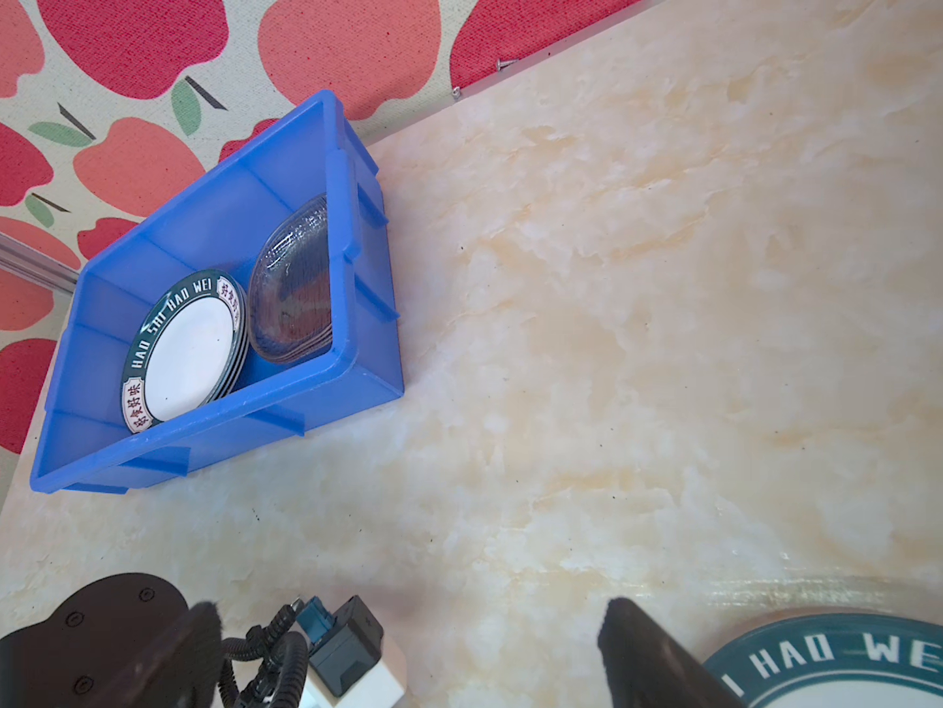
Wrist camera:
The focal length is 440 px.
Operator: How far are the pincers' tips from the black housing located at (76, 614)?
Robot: 17.3 centimetres
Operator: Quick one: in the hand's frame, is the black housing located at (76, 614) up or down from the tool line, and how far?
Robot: 8.1 centimetres down
